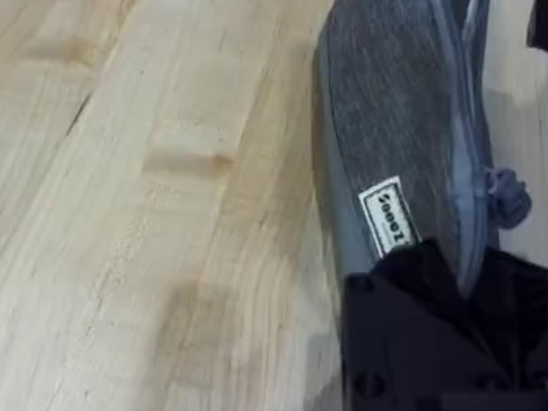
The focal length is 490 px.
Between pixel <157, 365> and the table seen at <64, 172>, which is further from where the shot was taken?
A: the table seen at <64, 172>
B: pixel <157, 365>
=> A
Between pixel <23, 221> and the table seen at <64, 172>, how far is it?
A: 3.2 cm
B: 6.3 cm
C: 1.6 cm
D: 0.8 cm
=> A
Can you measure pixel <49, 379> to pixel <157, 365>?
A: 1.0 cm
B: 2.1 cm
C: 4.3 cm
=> C
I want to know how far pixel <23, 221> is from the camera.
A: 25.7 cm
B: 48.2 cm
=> A
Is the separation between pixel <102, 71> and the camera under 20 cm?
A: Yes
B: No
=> B
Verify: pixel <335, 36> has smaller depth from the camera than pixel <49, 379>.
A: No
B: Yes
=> A
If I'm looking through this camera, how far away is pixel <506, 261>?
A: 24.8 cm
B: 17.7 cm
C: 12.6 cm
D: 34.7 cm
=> B
